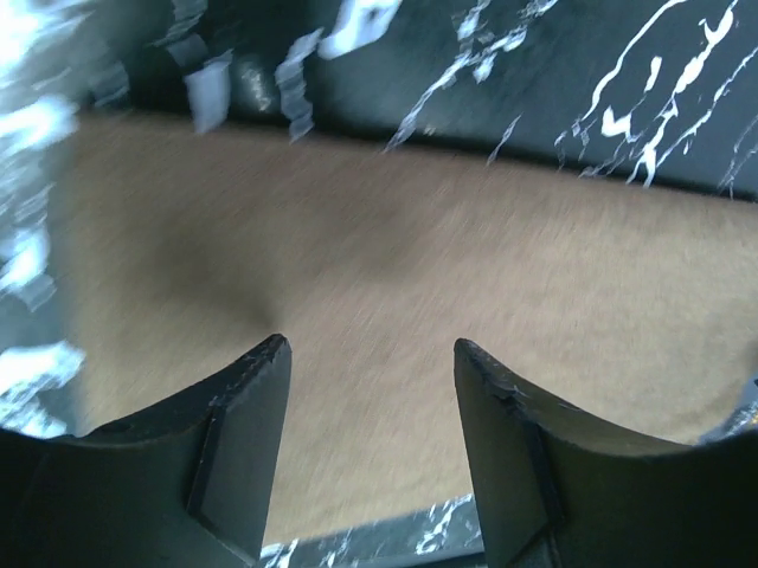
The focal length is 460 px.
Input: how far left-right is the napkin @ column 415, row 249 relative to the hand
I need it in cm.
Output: 1.4 cm to the right
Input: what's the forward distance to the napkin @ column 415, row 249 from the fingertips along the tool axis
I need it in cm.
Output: 4.1 cm
